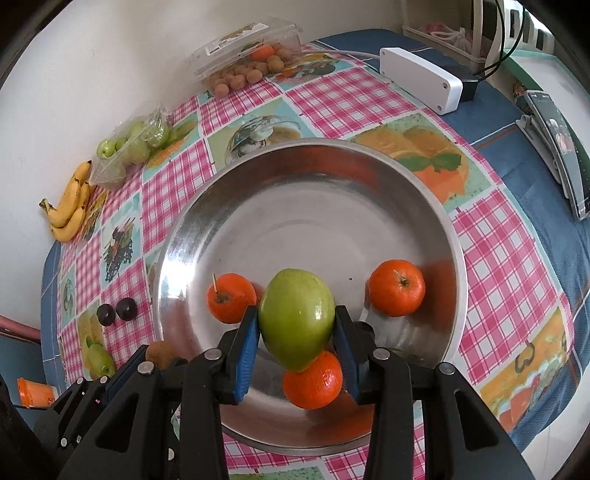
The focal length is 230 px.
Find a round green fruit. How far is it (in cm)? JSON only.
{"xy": [295, 312], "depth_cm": 9.7}
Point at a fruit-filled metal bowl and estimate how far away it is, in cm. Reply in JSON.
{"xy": [330, 209], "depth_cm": 17.6}
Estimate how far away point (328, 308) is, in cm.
10.3
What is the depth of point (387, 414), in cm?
4.8
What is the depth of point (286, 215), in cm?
18.7
